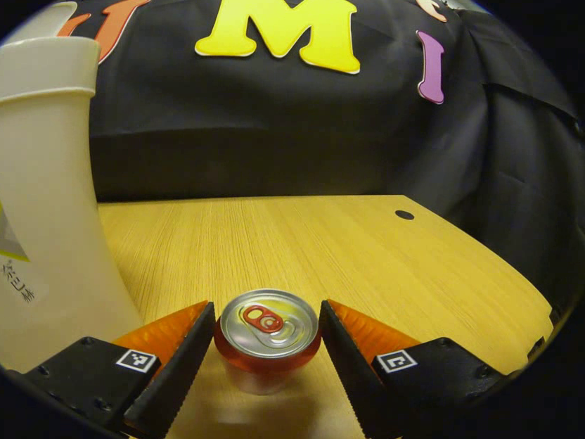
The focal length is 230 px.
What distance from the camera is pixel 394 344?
3.36 inches

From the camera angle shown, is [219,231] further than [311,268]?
Yes

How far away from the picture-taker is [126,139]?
12.28 inches

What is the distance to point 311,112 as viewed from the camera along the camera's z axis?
0.420m

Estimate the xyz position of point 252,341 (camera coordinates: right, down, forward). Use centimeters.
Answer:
(-2.0, 7.7, 10.6)

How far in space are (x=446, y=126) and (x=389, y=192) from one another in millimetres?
354

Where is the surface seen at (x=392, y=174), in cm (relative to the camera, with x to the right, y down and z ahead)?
(29.4, -14.7, 59.9)

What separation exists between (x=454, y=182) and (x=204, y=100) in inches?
34.54

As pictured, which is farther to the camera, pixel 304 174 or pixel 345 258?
pixel 304 174

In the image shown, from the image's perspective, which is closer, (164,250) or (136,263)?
(136,263)

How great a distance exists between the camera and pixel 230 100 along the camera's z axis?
35.1 centimetres

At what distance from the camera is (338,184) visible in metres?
0.554

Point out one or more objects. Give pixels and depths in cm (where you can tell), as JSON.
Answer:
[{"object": "pop can", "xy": [267, 338], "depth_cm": 11.0}, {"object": "wooden desktop", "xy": [330, 246], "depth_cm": 36.8}, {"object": "white garbage bin", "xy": [28, 190]}]

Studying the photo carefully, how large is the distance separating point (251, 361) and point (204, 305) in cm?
5.6

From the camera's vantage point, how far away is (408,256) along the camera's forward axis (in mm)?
358

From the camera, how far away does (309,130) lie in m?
0.445

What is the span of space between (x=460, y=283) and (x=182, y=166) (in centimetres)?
57.5

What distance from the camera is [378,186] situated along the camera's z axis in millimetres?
602
